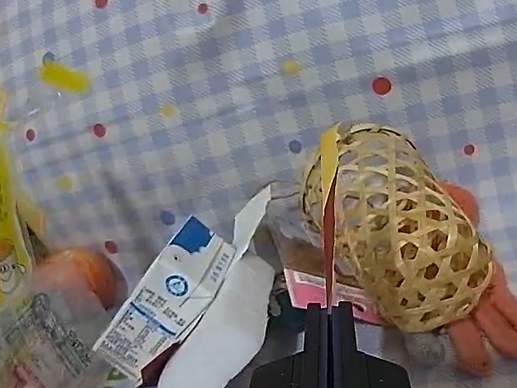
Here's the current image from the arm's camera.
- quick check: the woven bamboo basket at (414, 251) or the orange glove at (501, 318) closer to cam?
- Looks like the woven bamboo basket.
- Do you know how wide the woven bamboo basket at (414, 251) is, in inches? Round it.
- Approximately 3 in.
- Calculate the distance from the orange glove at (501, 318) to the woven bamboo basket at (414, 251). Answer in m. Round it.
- Roughly 0.10 m in a straight line.
